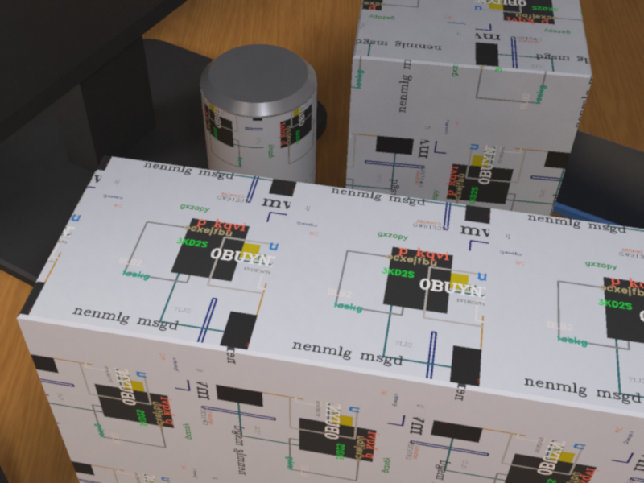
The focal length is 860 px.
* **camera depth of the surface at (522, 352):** 0.199 metres.
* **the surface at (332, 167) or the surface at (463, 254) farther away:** The surface at (332, 167).
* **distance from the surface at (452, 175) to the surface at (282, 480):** 0.172 metres.
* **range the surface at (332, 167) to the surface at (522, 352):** 0.358 metres.
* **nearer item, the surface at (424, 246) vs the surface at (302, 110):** The surface at (424, 246).
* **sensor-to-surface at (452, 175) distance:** 0.366 metres.
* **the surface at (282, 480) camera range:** 0.238 metres.
